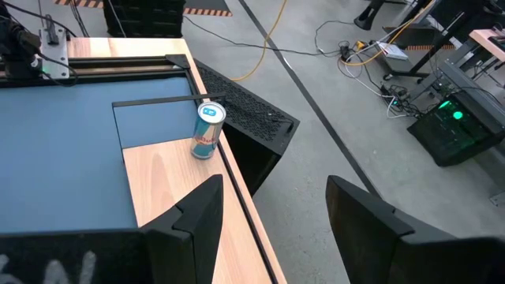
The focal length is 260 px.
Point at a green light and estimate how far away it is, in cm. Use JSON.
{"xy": [458, 114], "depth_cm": 211.5}
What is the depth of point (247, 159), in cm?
116.9
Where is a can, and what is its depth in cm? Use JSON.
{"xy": [211, 117], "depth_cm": 47.1}
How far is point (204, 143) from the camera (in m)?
0.513
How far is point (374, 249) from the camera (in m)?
0.072
